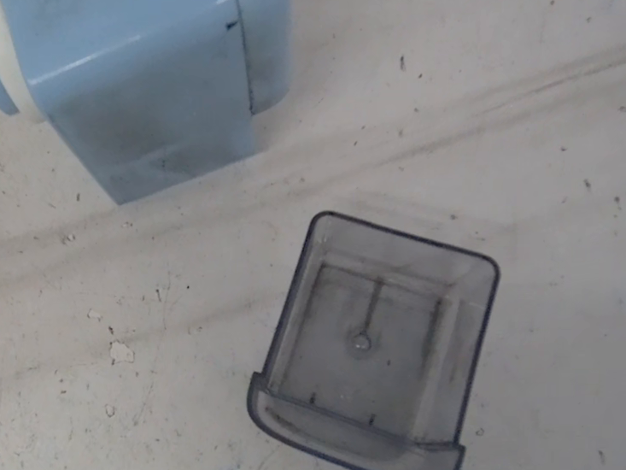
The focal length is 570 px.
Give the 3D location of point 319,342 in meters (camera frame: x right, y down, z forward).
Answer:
(0.001, 0.032, 0.186)

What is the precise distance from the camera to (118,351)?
181 millimetres

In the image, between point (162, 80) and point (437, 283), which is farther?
point (437, 283)

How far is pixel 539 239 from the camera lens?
20.0cm

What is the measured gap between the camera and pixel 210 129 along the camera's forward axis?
6.54 inches

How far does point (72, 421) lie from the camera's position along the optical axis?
0.174 m

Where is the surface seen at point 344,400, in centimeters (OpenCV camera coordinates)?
(0.9, 4.8, 18.2)

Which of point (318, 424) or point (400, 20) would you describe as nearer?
point (318, 424)

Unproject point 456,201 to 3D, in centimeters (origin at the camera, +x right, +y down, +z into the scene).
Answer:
(4.2, -0.8, 20.2)

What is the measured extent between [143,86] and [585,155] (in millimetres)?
140

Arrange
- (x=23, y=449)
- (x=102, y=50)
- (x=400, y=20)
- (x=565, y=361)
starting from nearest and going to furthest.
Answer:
(x=102, y=50) < (x=23, y=449) < (x=565, y=361) < (x=400, y=20)

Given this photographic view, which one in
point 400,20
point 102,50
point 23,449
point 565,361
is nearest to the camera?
point 102,50

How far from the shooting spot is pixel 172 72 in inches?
5.32

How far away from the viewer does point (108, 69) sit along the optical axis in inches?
4.99

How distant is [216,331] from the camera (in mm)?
186

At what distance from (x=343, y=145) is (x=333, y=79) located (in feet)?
0.073

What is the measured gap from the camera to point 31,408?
6.85 inches

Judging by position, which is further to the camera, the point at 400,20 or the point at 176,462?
the point at 400,20

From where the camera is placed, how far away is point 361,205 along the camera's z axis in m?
0.200

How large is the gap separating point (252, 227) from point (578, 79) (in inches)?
4.27

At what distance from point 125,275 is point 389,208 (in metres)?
0.089

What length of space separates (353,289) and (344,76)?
0.068m

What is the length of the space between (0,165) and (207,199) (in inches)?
3.10
